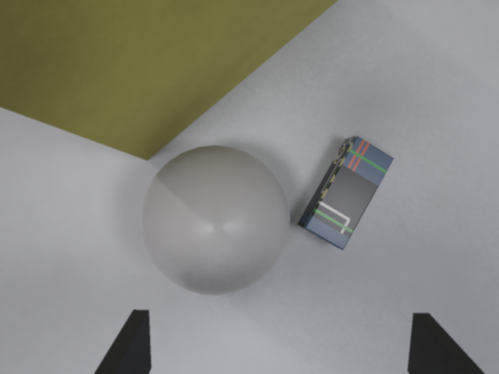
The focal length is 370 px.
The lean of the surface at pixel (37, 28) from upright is 0 deg.
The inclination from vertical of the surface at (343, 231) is 90 deg.
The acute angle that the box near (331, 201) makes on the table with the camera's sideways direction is 60 deg.
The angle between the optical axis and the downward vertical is 6 deg.
